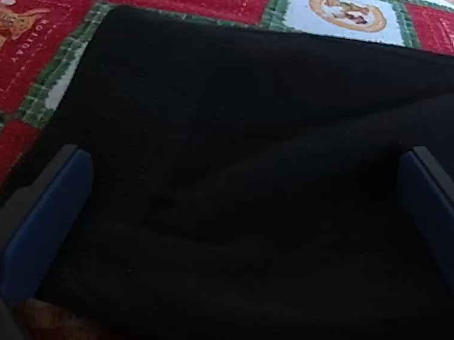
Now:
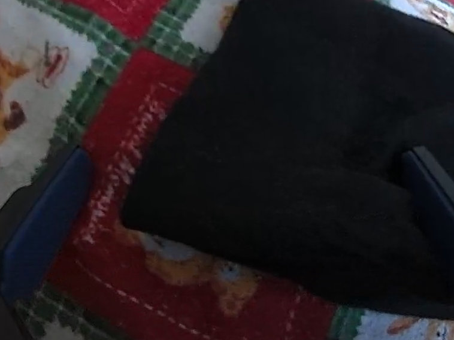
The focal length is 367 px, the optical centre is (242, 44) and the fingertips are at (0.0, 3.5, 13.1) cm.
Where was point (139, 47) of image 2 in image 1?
[11, 118]
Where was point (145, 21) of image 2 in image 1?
[19, 95]
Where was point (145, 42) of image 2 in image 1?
[17, 114]
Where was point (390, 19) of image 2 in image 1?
[236, 47]
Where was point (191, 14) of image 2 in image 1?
[57, 80]
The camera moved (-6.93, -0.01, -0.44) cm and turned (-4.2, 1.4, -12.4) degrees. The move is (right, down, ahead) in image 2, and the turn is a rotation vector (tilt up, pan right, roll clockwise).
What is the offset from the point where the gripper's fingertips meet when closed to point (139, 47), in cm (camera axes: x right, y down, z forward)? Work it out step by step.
Match in image 1: (11, 118)
Lens distortion: too large to triangulate
Depth by eye: about 13.8 cm
Right of the camera = (x - centre x) * depth / focal length = (139 - 242) * 13.8 / 367 = -3.9 cm
Down from the camera = (y - centre y) * depth / focal length = (47 - 44) * 13.8 / 367 = 0.1 cm
Offset = (right, down, depth) - fingertips = (-3.9, 0.1, 13.8) - (0.0, 3.5, 13.1) = (-3.9, -3.4, 0.7) cm
Would closing now pinch that exact spot? no
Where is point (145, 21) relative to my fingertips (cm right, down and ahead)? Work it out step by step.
Match in image 1: (19, 95)
Lens distortion: too large to triangulate
Depth by eye: about 14.8 cm
Right of the camera = (x - centre x) * depth / focal length = (145 - 242) * 14.8 / 367 = -3.9 cm
Down from the camera = (y - centre y) * depth / focal length = (21 - 44) * 14.8 / 367 = -0.9 cm
Offset = (right, down, depth) - fingertips = (-3.9, -0.9, 14.8) - (0.0, 3.5, 13.1) = (-3.9, -4.4, 1.7) cm
Would closing now pinch that exact spot? no
